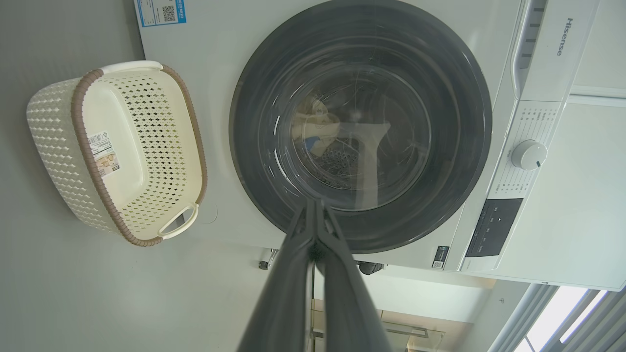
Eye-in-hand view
From the viewpoint of this photo, the white dial at column 528, row 155 is 40 centimeters away.
The true width of the white dial at column 528, row 155 is 5 centimeters.
